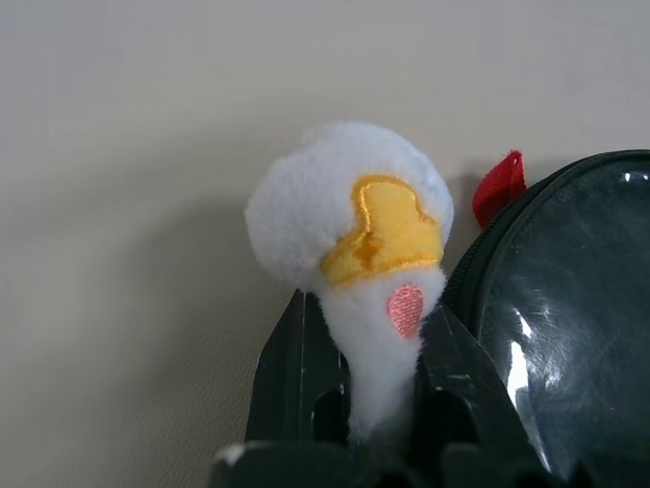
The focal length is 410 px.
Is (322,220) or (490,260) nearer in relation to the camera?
(322,220)

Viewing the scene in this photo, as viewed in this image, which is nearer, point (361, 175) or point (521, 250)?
point (361, 175)

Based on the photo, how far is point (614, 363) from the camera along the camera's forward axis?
11.1 centimetres

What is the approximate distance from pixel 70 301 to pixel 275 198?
0.219 ft

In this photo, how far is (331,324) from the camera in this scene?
67 mm

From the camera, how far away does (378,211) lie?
6.8 cm

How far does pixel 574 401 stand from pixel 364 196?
0.273 feet

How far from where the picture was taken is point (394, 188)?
71mm

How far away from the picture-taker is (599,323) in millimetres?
115

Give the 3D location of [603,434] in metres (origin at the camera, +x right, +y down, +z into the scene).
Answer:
(0.070, 0.048, 0.101)

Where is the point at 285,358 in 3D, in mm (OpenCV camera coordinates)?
(-6, 18, 64)

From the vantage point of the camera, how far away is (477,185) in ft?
0.465

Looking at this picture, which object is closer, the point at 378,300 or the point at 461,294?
the point at 378,300

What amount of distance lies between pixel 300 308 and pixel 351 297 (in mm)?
12

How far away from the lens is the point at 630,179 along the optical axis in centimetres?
13.4

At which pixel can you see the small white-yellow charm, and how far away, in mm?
(354, 218), 67 mm

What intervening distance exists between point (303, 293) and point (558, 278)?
0.272 ft

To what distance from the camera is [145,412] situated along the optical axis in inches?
3.48
